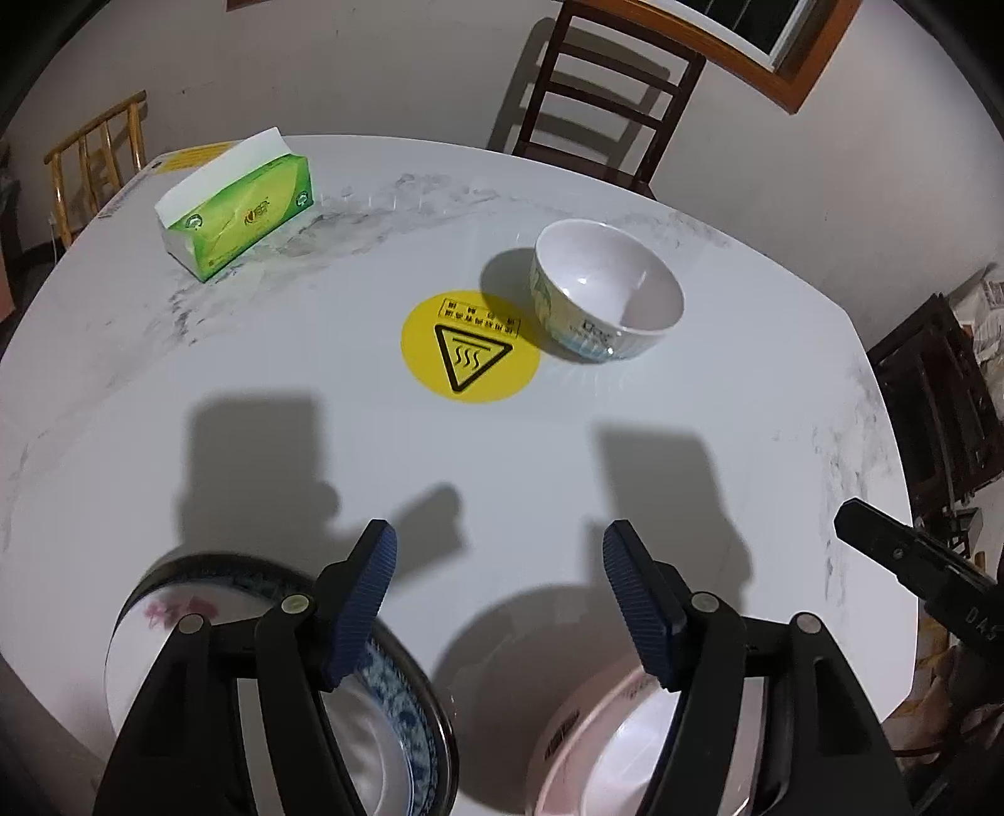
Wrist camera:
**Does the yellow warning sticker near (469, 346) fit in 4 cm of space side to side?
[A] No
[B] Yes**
[A] No

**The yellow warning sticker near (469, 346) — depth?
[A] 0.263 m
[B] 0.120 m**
[A] 0.263 m

